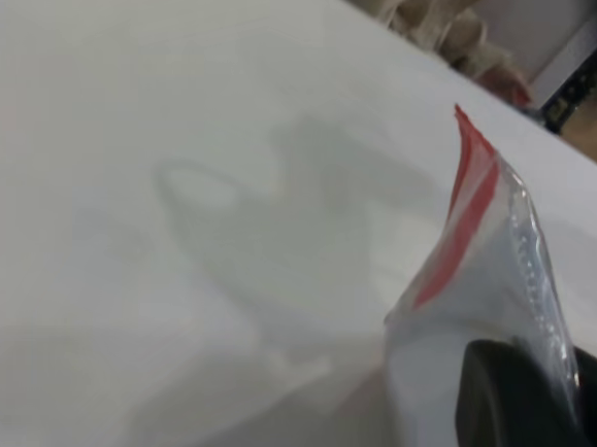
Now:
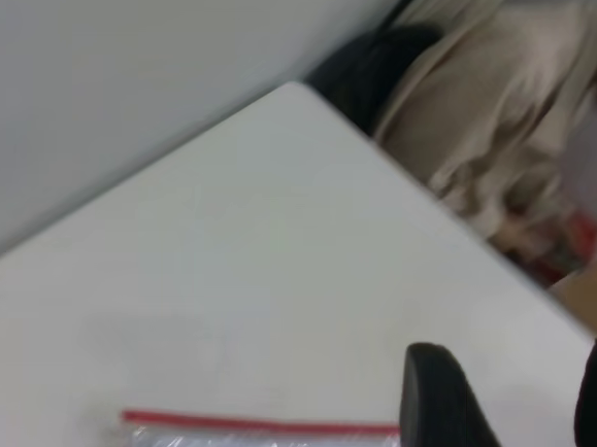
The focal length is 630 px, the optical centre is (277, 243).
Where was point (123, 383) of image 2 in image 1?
[46, 305]
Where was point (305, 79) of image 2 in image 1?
out of view
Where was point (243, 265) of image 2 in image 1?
[198, 108]
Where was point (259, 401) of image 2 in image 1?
[286, 297]
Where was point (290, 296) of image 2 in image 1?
[278, 146]
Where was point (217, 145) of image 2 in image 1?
out of view
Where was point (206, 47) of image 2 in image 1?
out of view
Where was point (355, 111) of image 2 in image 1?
out of view
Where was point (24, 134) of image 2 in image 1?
out of view
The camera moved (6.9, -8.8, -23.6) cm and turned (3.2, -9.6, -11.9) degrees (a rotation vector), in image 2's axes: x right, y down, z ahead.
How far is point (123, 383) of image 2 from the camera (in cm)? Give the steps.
In image 1: (46, 305)
Lens distortion: small
With the camera's turn undone = (46, 305) rotated by (-3.2, 9.6, 11.9) degrees = (147, 300)
Parallax in y = 300 - 383 = -83 px
Pixels from centre = 300 - 243 = 57 px
Depth = (focal length * move down - pixels from centre * move ahead) / parallax = (630 * (-8.8) - 57 * (-23.6)) / (-83) = (-5544 - (-1345.2)) / (-83) = -4198.8 / (-83) = 50.6 cm
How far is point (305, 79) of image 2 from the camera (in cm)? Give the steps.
In image 1: out of view, so can't triangulate
Depth by eye ~ 92.5 cm
